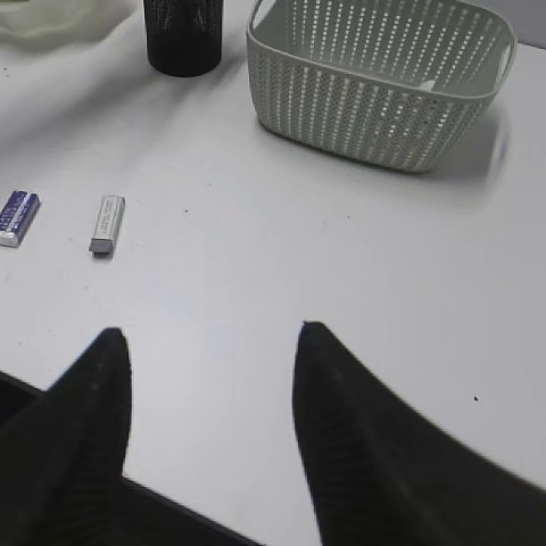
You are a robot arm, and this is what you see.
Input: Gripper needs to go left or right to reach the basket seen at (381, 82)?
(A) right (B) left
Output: A
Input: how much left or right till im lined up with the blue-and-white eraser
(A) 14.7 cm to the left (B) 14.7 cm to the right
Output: A
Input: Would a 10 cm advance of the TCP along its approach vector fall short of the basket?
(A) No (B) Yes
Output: B
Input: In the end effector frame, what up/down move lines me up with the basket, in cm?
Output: 1.7 cm up
